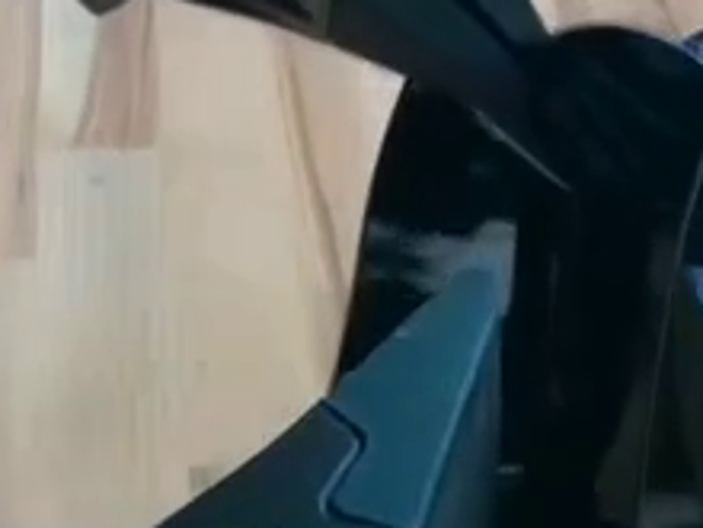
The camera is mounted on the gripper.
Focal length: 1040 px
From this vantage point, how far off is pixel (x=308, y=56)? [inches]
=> Its depth is about 17.9 inches.
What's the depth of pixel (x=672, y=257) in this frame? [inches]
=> About 5.1 inches.
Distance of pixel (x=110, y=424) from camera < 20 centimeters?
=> no
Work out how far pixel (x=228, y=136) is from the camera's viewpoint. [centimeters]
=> It's roughly 41.8 centimeters from the lens.
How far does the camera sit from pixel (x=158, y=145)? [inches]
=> Estimated at 16.0 inches.
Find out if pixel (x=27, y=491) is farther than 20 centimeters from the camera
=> yes
